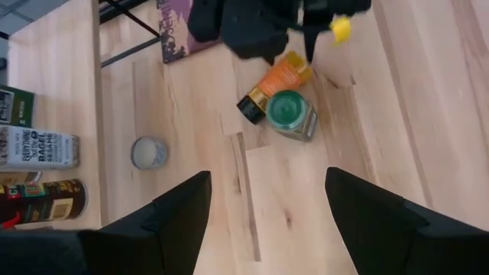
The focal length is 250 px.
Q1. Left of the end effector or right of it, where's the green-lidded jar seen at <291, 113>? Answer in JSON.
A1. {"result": "right"}

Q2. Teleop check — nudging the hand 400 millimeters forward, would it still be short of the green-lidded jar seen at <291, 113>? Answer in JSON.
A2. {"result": false}

